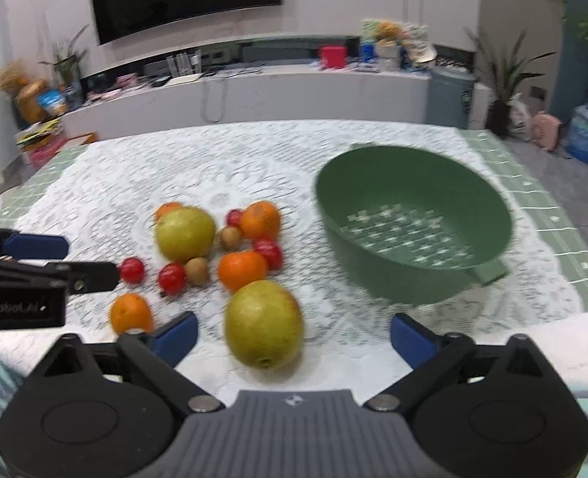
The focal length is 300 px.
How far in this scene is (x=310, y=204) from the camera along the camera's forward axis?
0.395 metres

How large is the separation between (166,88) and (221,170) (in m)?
1.415

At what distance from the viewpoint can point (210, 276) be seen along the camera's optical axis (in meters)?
0.314

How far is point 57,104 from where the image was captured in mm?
1537

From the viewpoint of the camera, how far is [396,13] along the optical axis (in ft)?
4.456

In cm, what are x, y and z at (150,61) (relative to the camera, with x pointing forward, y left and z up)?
(161.3, 94.6, 117.0)

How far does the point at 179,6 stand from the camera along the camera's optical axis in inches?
50.98

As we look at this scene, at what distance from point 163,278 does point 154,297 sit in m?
0.032

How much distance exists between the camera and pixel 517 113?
57.52 inches

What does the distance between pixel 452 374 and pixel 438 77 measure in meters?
1.576

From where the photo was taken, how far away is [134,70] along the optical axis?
5.487 ft

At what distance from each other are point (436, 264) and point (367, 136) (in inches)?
13.05

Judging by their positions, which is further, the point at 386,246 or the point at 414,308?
the point at 386,246

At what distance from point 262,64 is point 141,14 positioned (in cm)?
85.8

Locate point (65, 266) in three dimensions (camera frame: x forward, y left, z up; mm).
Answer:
(125, 118, -14)

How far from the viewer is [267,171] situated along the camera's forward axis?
1.532 ft

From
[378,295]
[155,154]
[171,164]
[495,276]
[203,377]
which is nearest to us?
[495,276]

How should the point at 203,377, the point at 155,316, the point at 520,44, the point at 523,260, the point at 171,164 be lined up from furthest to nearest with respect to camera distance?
1. the point at 520,44
2. the point at 171,164
3. the point at 523,260
4. the point at 155,316
5. the point at 203,377

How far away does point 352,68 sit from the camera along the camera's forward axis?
148.3 centimetres

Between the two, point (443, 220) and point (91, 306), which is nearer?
point (91, 306)

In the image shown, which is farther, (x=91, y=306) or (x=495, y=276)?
(x=91, y=306)

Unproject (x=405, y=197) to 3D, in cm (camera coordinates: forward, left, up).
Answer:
(36.2, -13.8, 5.2)

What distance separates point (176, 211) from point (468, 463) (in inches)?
12.50
